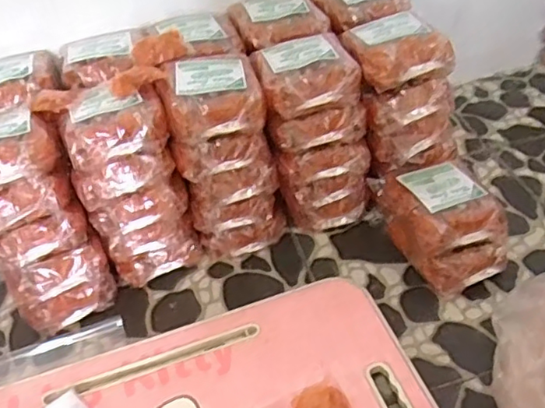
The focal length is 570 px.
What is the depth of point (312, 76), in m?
0.78
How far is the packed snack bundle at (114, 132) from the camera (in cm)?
75.5
